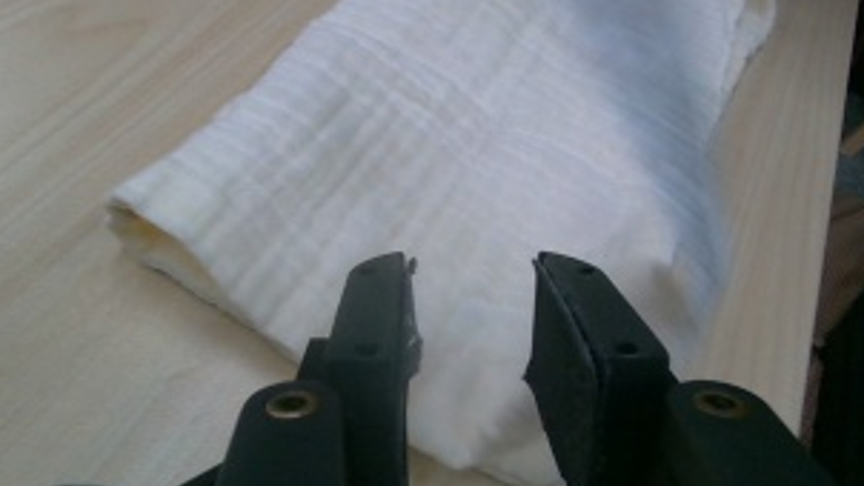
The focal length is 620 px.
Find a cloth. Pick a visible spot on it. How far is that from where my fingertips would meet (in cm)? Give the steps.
Where the fingertips would meet: pixel (465, 307), depth ~ 11.4 cm
Cloth: pixel (473, 127), depth ~ 20.2 cm
Forward = object depth - fingertip depth = 20.2 - 11.4 = 8.8 cm
Right of the fingertips ~ 1.0 cm
Down from the fingertips ~ -5.3 cm
Straight-line distance = sqrt(forward**2 + right**2 + down**2) = sqrt(8.8**2 + 1.0**2 + (-5.3)**2) = 10.3 cm
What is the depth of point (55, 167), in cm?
16.9
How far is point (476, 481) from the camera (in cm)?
14.6
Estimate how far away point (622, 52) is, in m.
0.238
